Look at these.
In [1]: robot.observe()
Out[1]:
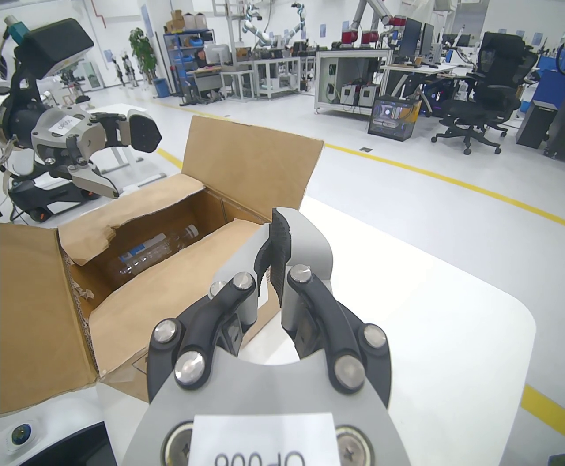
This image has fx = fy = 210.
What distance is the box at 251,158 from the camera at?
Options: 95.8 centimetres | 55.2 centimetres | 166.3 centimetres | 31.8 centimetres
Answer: 31.8 centimetres
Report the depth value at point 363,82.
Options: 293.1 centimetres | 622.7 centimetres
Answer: 293.1 centimetres
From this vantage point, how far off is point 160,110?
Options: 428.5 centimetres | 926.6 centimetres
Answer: 428.5 centimetres
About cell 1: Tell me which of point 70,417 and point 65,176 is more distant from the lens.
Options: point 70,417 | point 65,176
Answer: point 70,417
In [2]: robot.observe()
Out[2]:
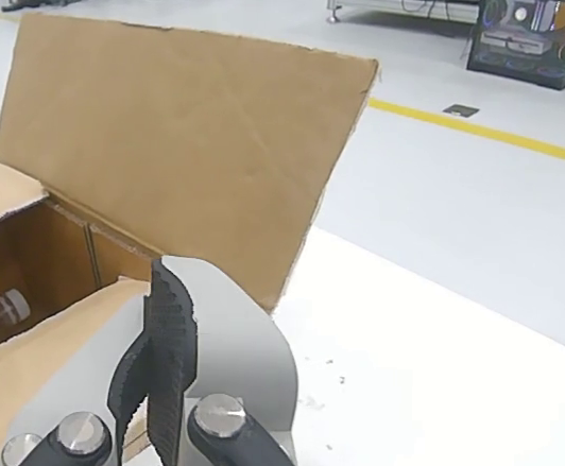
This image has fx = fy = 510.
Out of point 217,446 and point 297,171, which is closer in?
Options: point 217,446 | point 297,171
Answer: point 217,446
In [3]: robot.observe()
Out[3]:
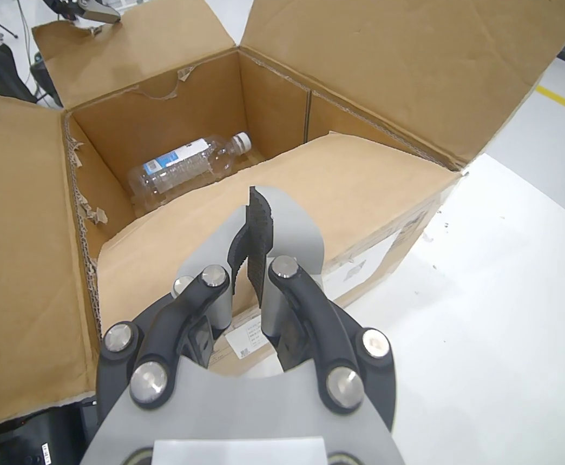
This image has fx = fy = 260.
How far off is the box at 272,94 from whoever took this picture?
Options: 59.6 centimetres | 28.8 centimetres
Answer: 28.8 centimetres
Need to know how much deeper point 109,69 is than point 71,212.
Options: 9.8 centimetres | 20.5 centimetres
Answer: 9.8 centimetres
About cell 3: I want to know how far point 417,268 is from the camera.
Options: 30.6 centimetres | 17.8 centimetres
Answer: 30.6 centimetres
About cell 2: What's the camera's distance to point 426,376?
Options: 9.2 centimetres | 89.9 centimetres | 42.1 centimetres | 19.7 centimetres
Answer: 42.1 centimetres
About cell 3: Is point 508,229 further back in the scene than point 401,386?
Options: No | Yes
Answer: Yes
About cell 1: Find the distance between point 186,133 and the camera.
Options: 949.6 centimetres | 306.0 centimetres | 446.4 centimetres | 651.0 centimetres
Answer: 306.0 centimetres
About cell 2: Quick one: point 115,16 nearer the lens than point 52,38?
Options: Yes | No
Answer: No
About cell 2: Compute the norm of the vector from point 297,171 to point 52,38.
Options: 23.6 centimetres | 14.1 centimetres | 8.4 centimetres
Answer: 23.6 centimetres
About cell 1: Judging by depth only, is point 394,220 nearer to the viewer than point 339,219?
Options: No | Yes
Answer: No
